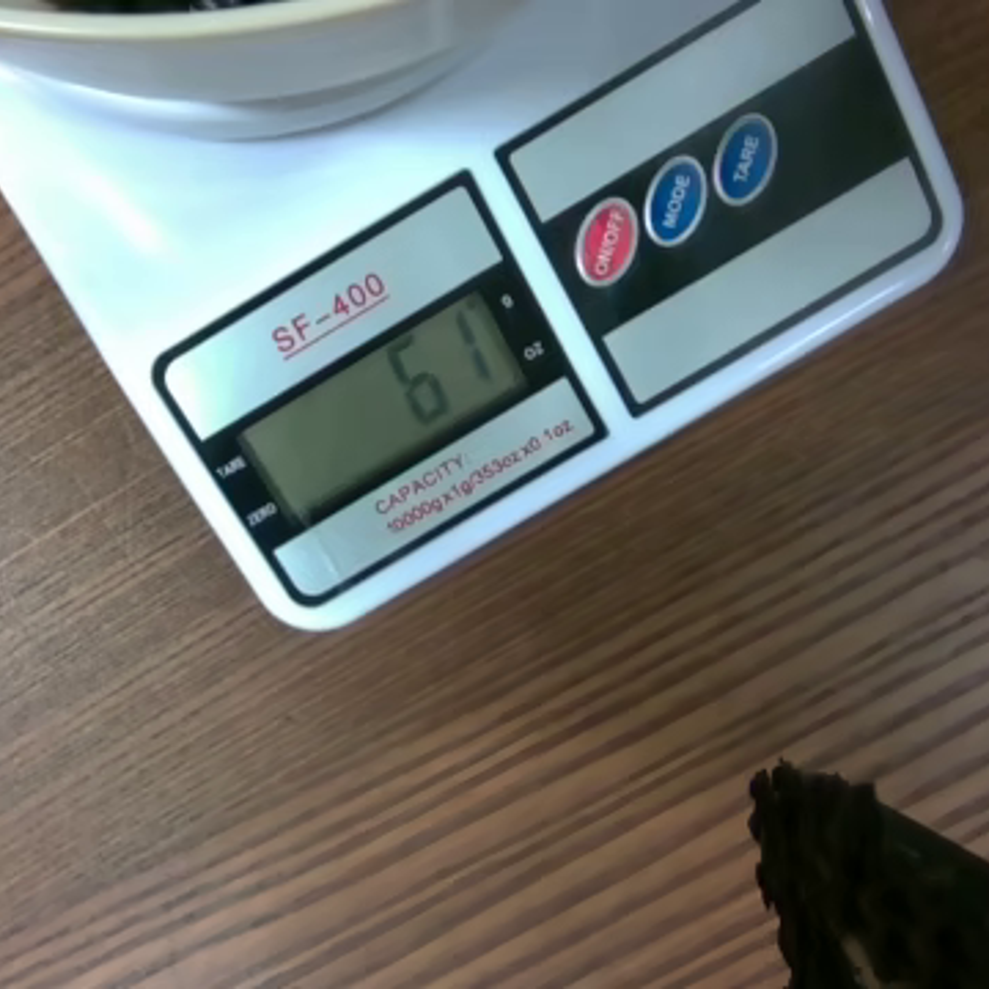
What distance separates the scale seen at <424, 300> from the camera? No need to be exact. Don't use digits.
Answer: one hundred sixty-one millimetres
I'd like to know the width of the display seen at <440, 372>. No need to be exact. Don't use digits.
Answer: nineteen millimetres
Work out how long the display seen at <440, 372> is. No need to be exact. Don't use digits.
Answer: fifty millimetres
